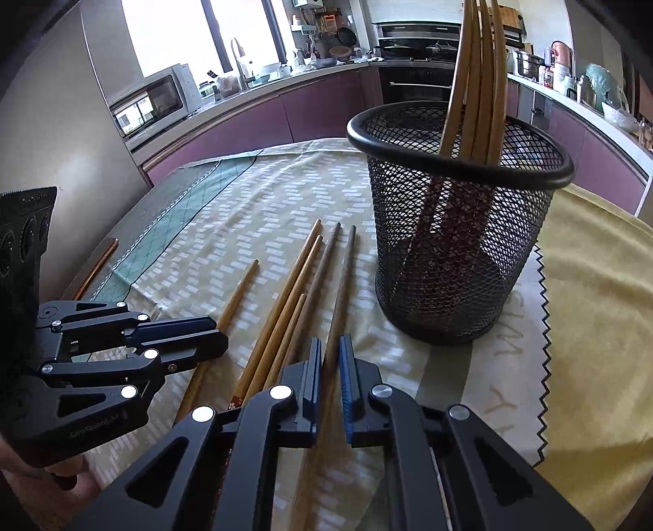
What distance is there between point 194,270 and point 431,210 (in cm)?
19.3

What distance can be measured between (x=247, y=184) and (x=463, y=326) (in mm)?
271

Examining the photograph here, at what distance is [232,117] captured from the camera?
2.381 ft

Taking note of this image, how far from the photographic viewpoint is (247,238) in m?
0.206

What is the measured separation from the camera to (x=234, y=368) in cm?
13.1

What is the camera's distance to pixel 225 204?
258 millimetres

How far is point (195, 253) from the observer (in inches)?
8.23

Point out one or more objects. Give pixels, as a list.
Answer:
- yellow cloth (595, 293)

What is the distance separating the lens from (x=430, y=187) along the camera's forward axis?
0.207 ft

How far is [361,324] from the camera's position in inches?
5.27

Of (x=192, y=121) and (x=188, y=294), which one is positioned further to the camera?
(x=192, y=121)

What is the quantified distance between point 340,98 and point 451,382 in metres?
1.816

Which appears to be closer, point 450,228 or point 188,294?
point 450,228

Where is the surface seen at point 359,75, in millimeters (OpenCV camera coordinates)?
(260, -1712, 1540)

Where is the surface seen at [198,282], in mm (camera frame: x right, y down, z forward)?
(-105, 0, 184)

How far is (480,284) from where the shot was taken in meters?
0.082

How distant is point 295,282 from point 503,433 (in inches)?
5.81

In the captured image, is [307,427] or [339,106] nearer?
[307,427]
